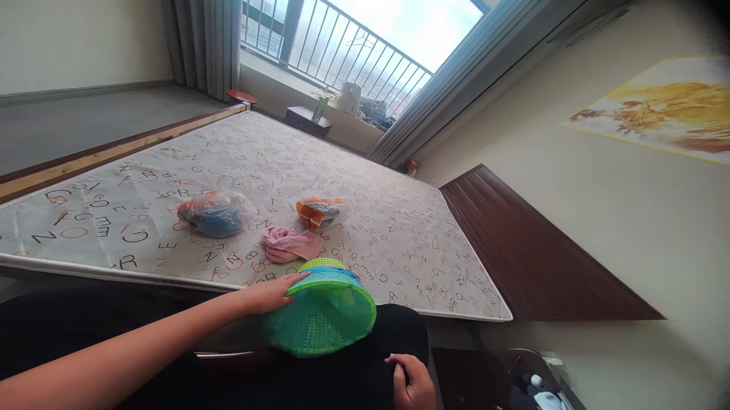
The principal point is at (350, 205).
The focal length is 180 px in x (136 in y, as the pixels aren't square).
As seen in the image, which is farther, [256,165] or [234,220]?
[256,165]

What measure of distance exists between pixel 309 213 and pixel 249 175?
17.18 inches

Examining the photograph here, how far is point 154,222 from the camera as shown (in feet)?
1.903

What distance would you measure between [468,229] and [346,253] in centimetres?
121.8

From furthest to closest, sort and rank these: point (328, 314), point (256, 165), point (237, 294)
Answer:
point (256, 165) > point (328, 314) > point (237, 294)

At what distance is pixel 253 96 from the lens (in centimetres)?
167.1

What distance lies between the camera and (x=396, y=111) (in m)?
2.413

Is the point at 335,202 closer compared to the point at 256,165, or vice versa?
the point at 335,202

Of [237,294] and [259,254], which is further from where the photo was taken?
[259,254]

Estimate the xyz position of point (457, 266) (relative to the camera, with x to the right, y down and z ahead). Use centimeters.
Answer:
(67.8, 51.7, 112.6)

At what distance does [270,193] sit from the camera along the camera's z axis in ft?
2.865

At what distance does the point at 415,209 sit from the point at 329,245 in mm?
910

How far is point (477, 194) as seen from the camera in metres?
1.577

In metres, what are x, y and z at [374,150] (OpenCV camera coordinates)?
(0.310, -0.947, 2.301)

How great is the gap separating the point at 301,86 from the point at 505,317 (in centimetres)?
316.6

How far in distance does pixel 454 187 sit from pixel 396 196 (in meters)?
0.847

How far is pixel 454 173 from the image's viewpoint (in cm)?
211.3

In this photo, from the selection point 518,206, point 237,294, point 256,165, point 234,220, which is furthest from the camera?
point 518,206

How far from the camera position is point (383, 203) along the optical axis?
1.278 m

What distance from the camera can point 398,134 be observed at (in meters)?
2.143

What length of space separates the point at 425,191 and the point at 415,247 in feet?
3.135

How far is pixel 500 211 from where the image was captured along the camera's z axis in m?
1.346

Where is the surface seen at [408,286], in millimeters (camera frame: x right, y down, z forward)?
(268, 503, 825)
